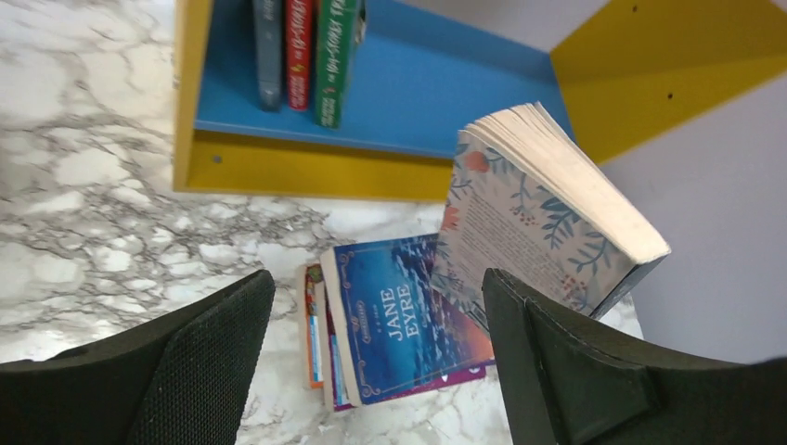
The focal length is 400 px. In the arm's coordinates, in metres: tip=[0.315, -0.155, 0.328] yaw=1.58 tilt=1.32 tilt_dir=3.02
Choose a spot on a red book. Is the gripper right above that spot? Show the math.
Red book: pixel (296, 88)
Where the gripper would land: (238, 356)
Offset right in the image ≈ -0.012 m, after correcting for the viewing angle (in raw pixels, the point is right of the landing spot)
Offset up in the image ≈ 0.196 m
Image right, in the arm's axes = (cos(yaw), sin(yaw)) = (cos(1.58), sin(1.58)) = (-0.009, 1.000)
Image up, in the arm's axes = (-sin(yaw), cos(yaw)) = (-1.000, -0.009)
Move = offset right · image right + offset up · image up = -0.012 · (-0.009, 1.000) + 0.196 · (-1.000, -0.009) = (-0.196, -0.014) m
Target = tip + move = (0.315, -0.155) + (-0.196, -0.014) = (0.119, -0.169) m
Length of the move = √((-0.196)² + (-0.014)²) = 0.196 m
Lined up (within 0.02 m)? 0.196 ≥ 0.02, so no
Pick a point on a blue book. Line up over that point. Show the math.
Blue book: pixel (408, 340)
Where the gripper would land: (238, 356)
Offset right in the image ≈ 0.141 m
Offset up in the image ≈ 0.014 m
Image right, in the arm's axes = (cos(yaw), sin(yaw)) = (cos(1.58), sin(1.58)) = (-0.009, 1.000)
Image up, in the arm's axes = (-sin(yaw), cos(yaw)) = (-1.000, -0.009)
Move = offset right · image right + offset up · image up = 0.141 · (-0.009, 1.000) + 0.014 · (-1.000, -0.009) = (-0.015, 0.141) m
Target = tip + move = (0.315, -0.155) + (-0.015, 0.141) = (0.300, -0.014) m
Length of the move = √((-0.015)² + 0.141²) = 0.142 m
Already lined up (within 0.02 m)? 0.142 ≥ 0.02, so no
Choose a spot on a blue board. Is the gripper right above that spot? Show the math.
Blue board: pixel (441, 73)
Where the gripper would land: (238, 356)
Offset right in the image ≈ 0.157 m
Offset up in the image ≈ 0.314 m
Image right, in the arm's axes = (cos(yaw), sin(yaw)) = (cos(1.58), sin(1.58)) = (-0.009, 1.000)
Image up, in the arm's axes = (-sin(yaw), cos(yaw)) = (-1.000, -0.009)
Move = offset right · image right + offset up · image up = 0.157 · (-0.009, 1.000) + 0.314 · (-1.000, -0.009) = (-0.315, 0.154) m
Target = tip + move = (0.315, -0.155) + (-0.315, 0.154) = (0.000, -0.001) m
Length of the move = √((-0.315)² + 0.154²) = 0.351 m
Lined up (within 0.02 m)? 0.351 ≥ 0.02, so no
